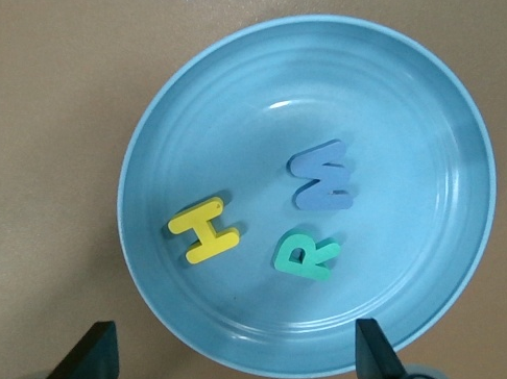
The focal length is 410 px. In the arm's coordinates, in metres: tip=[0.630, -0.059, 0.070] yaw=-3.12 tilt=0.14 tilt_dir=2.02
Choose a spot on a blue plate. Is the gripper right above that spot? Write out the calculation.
Blue plate: at (288, 85)
Where the gripper would land: (236, 253)
Offset right in the image: about 0.030 m
Offset up in the image: about 0.093 m
Image right, in the arm's axes = (cos(yaw), sin(yaw)) = (cos(-3.12), sin(-3.12)) = (-1.000, -0.022)
Image up, in the arm's axes = (-sin(yaw), cos(yaw)) = (0.022, -1.000)
Move = offset right * image right + offset up * image up = 0.030 * (-1.000, -0.022) + 0.093 * (0.022, -1.000) = (-0.028, -0.094) m
Goal = tip + move = (0.630, -0.059) + (-0.028, -0.094) = (0.602, -0.153) m
Distance to move = sqrt((-0.028)^2 + (-0.094)^2) = 0.098 m
Lined up (within 0.02 m)? 0.098 >= 0.02, so no
